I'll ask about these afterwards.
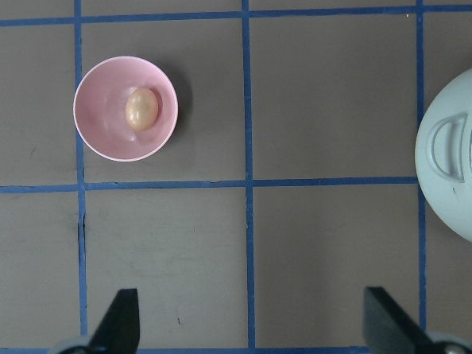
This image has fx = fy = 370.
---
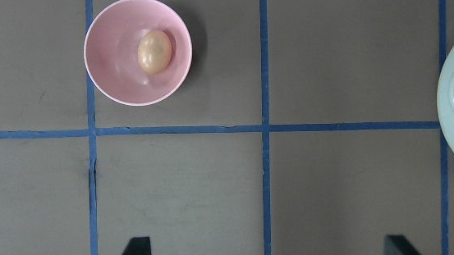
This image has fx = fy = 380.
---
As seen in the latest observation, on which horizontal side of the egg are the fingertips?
Right

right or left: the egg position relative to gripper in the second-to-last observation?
Left

